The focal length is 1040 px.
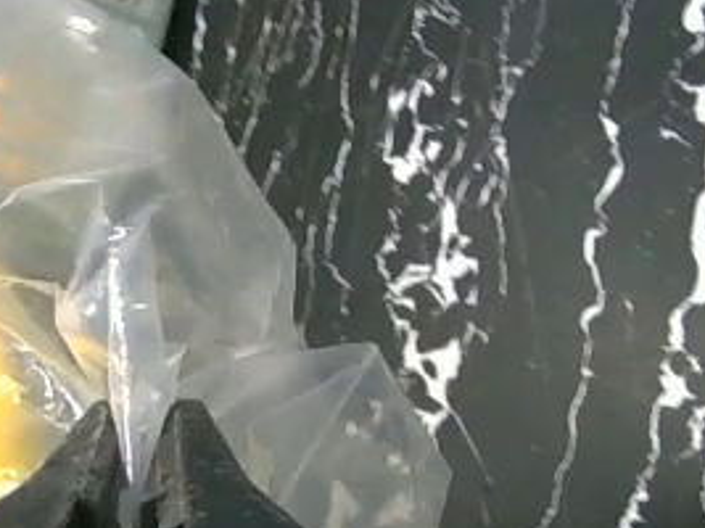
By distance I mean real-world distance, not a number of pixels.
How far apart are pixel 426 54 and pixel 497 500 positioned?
0.17 metres

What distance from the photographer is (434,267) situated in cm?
37.4

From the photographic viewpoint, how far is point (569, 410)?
0.32 meters

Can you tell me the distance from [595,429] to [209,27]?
338 millimetres

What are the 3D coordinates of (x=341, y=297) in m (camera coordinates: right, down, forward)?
(-0.005, 0.013, 0.410)

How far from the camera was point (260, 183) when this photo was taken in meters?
0.48

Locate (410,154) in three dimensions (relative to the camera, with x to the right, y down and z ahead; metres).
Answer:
(0.021, -0.041, 0.400)

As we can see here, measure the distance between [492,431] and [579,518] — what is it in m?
0.04

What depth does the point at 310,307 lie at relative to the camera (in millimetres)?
425

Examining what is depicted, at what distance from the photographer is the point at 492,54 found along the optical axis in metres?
0.38

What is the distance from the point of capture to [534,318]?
0.33m

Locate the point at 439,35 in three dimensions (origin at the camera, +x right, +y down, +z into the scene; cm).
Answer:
(3.2, -8.6, 40.4)

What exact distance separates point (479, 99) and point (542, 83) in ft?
0.09

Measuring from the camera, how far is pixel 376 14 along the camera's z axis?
0.44 metres

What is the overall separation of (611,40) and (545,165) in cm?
4.2

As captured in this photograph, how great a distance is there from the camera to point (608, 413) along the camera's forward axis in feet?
1.00

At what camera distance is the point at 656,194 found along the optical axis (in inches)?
12.26
